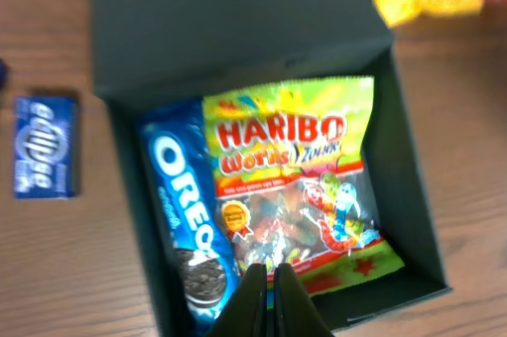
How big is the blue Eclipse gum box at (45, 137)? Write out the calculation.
Real size ≈ 7.5 cm
Edges: (45, 96), (45, 198)
Size in pixels = 198 − 96 = 102 px
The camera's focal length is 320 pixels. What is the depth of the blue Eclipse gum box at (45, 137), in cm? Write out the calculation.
Distance from the camera = focal length × real size / size in pixels = 320 × 7.5 / 102 = 23.5 cm
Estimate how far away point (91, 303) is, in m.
0.256
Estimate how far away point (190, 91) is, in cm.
22.6
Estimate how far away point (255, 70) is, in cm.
21.6
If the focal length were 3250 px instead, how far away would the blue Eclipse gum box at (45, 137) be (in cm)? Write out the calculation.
Distance from the camera = focal length × real size / size in pixels = 3250 × 7.5 / 102 = 239.0 cm
